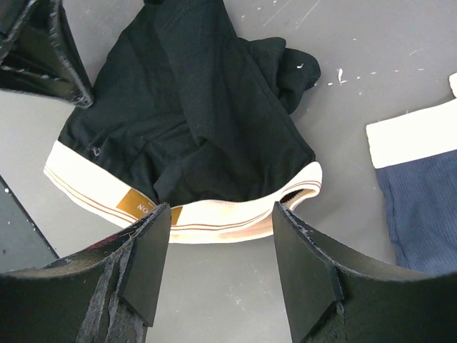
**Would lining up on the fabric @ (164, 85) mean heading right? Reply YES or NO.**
NO

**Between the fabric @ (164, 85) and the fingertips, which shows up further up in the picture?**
The fabric @ (164, 85) is further up in the picture.

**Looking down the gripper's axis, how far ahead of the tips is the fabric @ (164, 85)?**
14.4 cm in the pointing direction.

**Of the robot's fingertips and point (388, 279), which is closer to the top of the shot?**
The robot's fingertips are nearer the top of the shot than point (388, 279).

